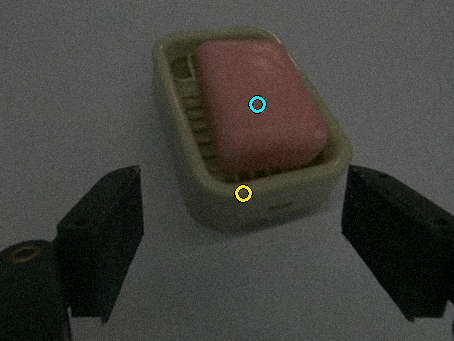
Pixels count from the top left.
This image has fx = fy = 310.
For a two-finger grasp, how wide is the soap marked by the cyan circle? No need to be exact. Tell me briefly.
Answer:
2 inches
